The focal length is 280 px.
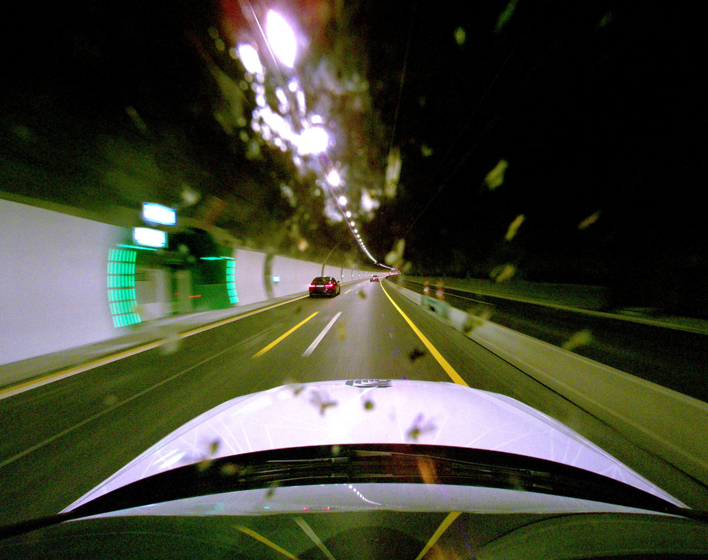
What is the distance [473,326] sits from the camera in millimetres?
6312

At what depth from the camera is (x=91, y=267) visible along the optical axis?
23.9 feet

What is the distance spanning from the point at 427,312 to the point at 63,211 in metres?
10.8

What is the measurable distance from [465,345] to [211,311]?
11.3m

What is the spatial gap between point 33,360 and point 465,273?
2949 cm

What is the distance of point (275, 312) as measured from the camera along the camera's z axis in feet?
39.8

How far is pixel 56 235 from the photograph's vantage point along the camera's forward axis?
21.0 ft

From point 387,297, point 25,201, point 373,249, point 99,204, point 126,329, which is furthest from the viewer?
point 373,249

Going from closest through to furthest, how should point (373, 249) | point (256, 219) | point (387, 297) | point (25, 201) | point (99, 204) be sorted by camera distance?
point (25, 201), point (99, 204), point (256, 219), point (387, 297), point (373, 249)

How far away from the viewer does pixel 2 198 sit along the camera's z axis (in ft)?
17.6

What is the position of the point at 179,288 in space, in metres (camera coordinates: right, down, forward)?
(-7.41, 0.33, 12.30)

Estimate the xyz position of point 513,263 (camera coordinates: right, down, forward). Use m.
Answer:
(11.03, -1.12, 18.86)

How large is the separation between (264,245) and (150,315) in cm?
801

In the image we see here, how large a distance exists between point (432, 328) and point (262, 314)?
704cm

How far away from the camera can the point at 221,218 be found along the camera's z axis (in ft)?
39.6

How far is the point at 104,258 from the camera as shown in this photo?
24.9 feet

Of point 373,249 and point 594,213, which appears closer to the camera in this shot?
point 594,213

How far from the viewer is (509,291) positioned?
19.0m

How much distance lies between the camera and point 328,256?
1538 inches

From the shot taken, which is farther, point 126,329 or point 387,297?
point 387,297

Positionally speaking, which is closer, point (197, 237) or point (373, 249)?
point (197, 237)

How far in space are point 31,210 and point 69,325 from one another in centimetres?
254

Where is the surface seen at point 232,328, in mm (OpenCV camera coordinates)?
(-3602, 1410, 8520)
